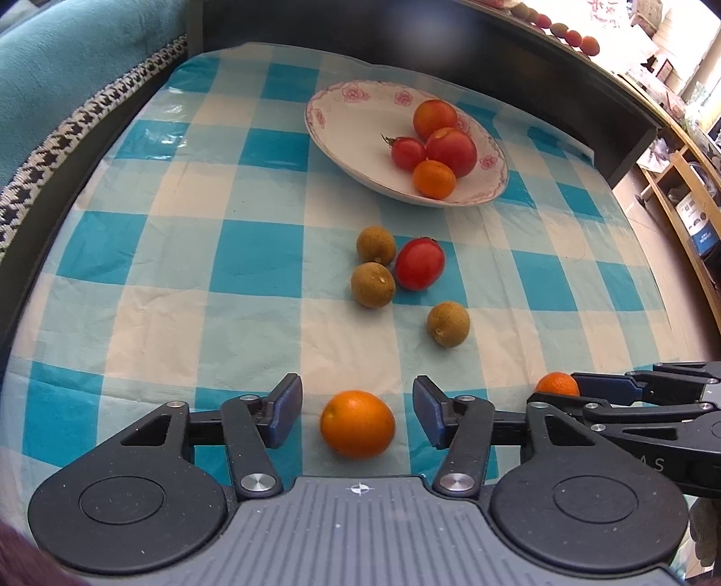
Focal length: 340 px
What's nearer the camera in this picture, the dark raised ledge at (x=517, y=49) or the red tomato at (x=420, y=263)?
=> The red tomato
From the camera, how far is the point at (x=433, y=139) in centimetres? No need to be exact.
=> 25 cm
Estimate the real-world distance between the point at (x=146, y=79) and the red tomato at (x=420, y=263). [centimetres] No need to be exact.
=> 35 cm
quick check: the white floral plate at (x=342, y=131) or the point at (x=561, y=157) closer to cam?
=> The white floral plate at (x=342, y=131)
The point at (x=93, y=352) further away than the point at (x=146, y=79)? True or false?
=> False
